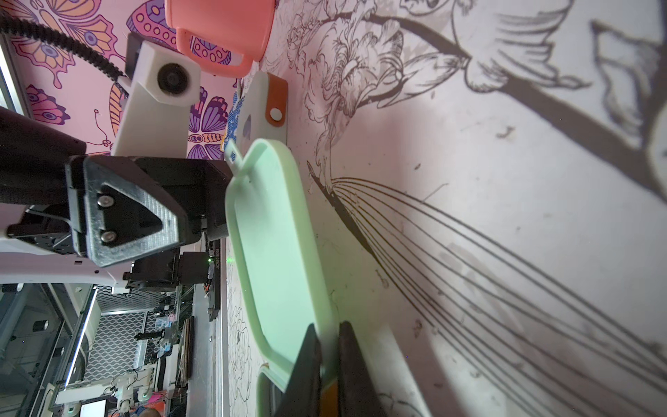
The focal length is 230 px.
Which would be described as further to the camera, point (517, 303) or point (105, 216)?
point (105, 216)

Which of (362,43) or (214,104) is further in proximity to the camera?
(214,104)

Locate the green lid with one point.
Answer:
(282, 245)

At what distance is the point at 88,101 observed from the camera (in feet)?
1.668

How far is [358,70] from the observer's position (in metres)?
0.136

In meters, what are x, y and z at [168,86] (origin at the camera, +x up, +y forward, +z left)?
(0.079, 0.168, 0.114)

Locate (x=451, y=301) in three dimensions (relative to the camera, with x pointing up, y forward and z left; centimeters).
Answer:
(-3.0, 7.8, -4.1)

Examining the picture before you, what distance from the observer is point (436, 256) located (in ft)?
0.275

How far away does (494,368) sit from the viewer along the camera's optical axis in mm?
66

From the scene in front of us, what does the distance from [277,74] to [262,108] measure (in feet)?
0.255

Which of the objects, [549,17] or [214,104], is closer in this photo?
[549,17]

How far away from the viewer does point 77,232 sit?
15.6 centimetres

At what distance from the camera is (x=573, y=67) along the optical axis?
0.058m

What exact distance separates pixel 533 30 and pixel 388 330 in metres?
0.107

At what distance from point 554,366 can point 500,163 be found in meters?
0.050

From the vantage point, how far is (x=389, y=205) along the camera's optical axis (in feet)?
0.347

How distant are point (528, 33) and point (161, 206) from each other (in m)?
0.169

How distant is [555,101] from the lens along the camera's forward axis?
60 mm
